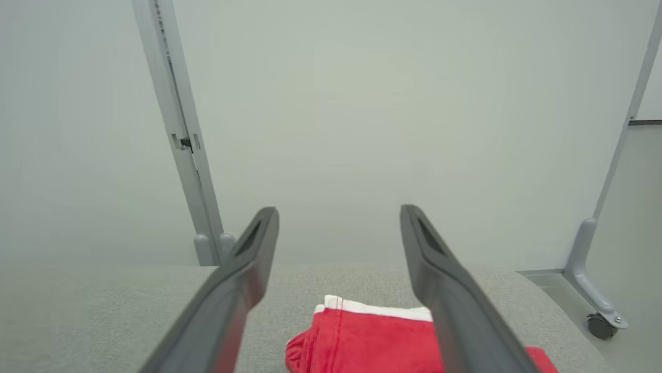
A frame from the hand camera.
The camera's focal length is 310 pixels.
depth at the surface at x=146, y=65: 632 millimeters
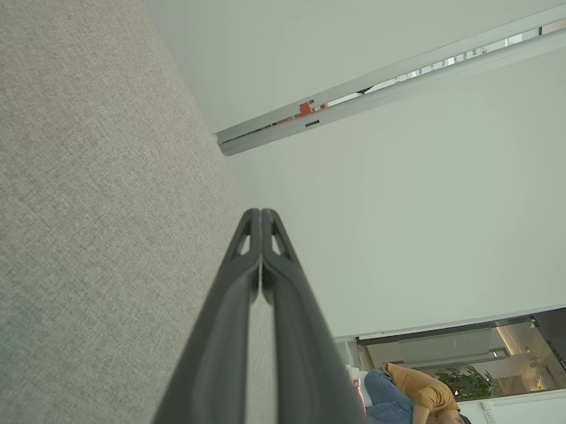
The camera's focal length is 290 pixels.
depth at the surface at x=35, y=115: 149 millimeters
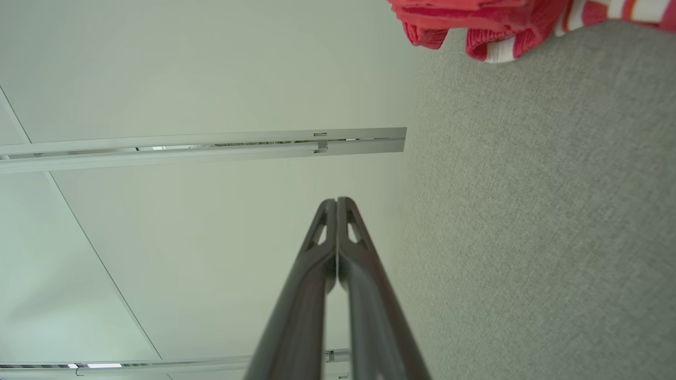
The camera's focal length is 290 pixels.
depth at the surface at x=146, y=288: 990 millimeters
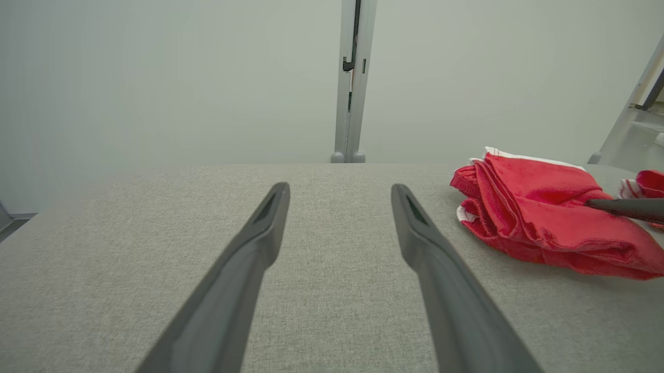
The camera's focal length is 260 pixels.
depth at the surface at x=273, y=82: 635 millimeters
